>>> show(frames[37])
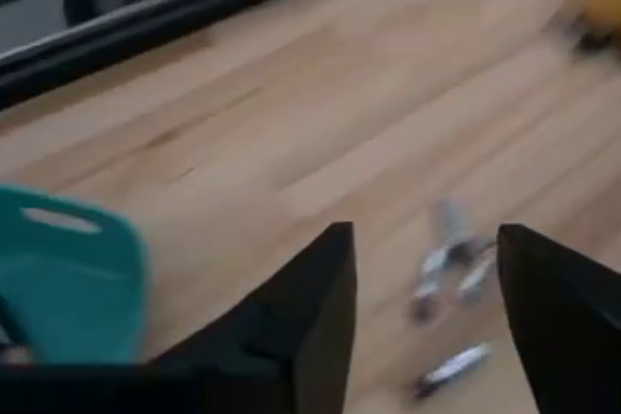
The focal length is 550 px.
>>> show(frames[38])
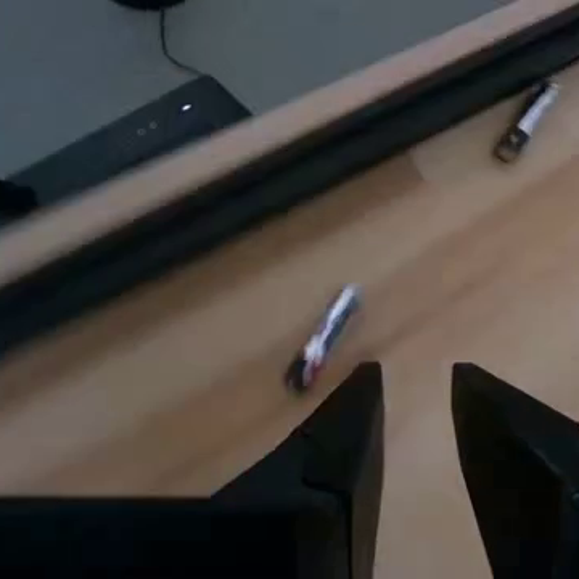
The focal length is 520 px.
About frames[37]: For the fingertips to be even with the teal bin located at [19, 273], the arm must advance 13.8 centimetres.
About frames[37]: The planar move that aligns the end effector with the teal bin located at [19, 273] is 19.0 centimetres left and 9.5 centimetres down.
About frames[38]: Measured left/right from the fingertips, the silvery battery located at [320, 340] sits 2.8 centimetres left.
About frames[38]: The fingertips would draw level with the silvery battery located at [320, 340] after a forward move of 8.3 centimetres.
